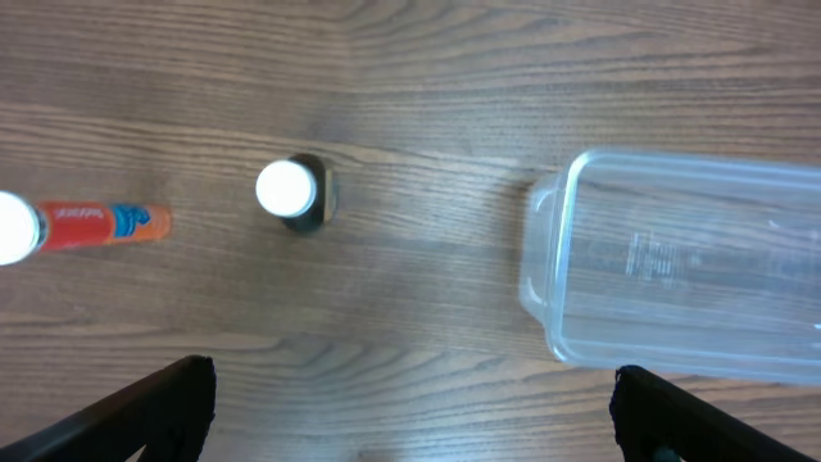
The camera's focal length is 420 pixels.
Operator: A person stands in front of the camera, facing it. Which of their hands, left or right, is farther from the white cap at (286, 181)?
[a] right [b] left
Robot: [b] left
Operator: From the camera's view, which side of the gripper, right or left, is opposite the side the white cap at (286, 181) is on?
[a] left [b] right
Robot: [b] right
